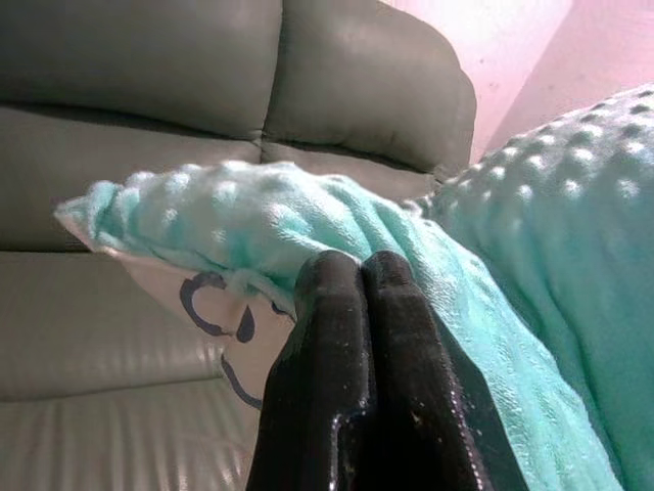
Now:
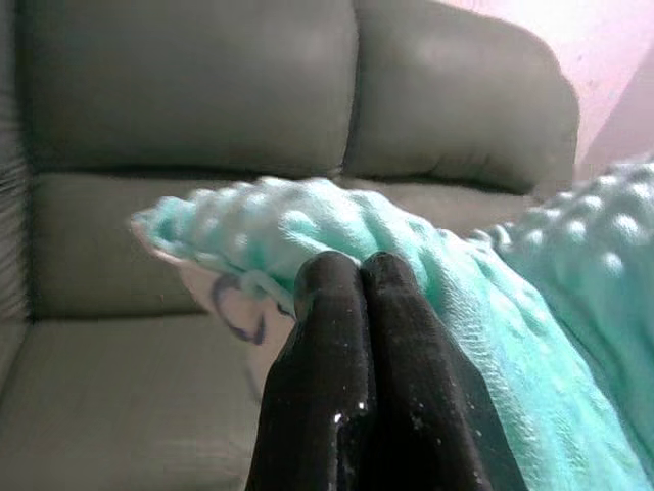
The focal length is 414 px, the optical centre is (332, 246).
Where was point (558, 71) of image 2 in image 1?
[459, 67]
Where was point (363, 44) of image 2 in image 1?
[287, 18]
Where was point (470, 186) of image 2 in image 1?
[379, 161]
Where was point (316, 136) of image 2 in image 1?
[238, 98]
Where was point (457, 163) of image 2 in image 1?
[367, 138]
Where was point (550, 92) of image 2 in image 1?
[450, 84]
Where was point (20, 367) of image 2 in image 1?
out of view
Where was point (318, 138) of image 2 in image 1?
[240, 100]
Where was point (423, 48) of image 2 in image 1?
[341, 29]
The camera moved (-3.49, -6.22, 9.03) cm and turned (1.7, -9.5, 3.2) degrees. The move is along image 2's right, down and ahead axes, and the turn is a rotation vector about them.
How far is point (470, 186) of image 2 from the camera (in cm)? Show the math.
Same point in image 1: (379, 161)
Lens distortion: small
With the camera's turn undone = (379, 161) rotated by (-1.7, 9.5, -3.2) degrees = (445, 167)
Shift in x = 445 - 470 = -25 px
Pixels from centre = 445 - 332 = 113 px
Depth = (focal length × move right - pixels from centre × move ahead) / shift = (414 × (-3.49) - 113 × 9.03) / (-25) = (-1444.86 - 1020.39) / (-25) = -2465.25 / (-25) = 98.6 cm
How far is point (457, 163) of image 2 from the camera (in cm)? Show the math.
Same point in image 1: (367, 138)
Lens distortion: small
With the camera's turn undone = (367, 138) rotated by (-1.7, 9.5, -3.2) degrees = (431, 145)
Shift in x = 431 - 457 = -26 px
Pixels from centre = 431 - 332 = 99 px
Depth = (focal length × move right - pixels from centre × move ahead) / shift = (414 × (-3.49) - 99 × 9.03) / (-26) = (-1444.86 - 893.97) / (-26) = -2338.83 / (-26) = 90.0 cm
